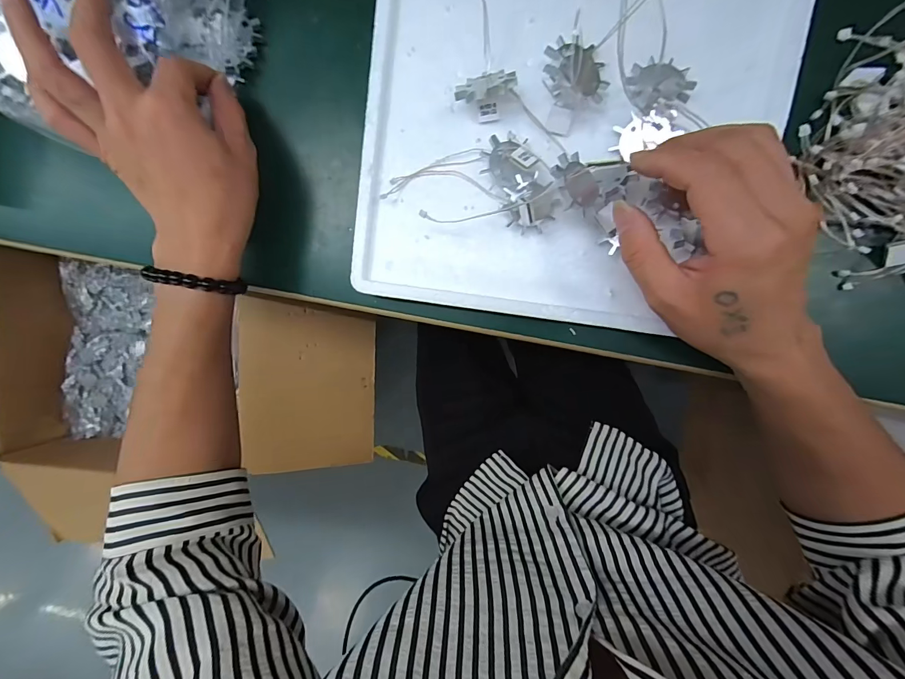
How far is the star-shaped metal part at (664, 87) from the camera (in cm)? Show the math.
Edges: (624, 86), (696, 86)
True span ≈ 4.6 cm
Span in the image = 696 − 624 = 72 px
Focal length ≈ 380 px
Depth = focal length × true span / span in the image = 380 × 4.6 / 72 = 24.3 cm
